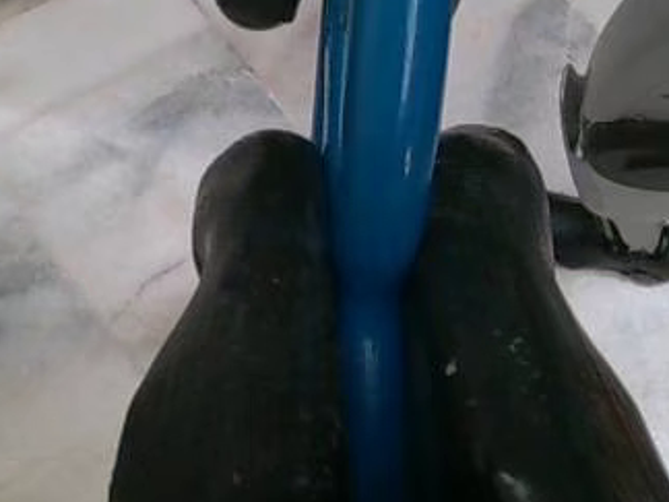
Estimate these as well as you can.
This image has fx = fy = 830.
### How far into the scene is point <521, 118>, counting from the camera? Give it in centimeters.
86.3 cm

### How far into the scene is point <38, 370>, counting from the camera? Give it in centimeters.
79.2 cm

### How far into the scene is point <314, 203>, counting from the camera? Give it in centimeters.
7.7 cm

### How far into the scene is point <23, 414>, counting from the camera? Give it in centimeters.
78.5 cm

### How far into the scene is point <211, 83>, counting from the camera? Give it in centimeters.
83.9 cm

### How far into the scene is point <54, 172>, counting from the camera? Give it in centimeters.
82.7 cm

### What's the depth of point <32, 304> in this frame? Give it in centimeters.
80.4 cm

